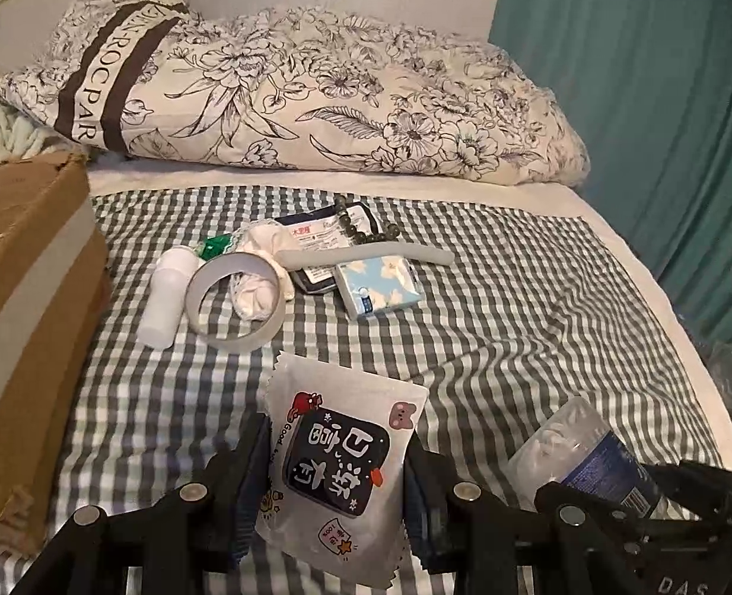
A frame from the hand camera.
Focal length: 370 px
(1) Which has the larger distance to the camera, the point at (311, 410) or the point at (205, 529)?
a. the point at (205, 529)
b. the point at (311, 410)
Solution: b. the point at (311, 410)
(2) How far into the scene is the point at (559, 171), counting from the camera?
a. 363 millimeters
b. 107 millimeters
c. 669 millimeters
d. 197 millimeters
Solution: c. 669 millimeters
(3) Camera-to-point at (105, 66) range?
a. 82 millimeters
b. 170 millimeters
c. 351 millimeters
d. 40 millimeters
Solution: c. 351 millimeters
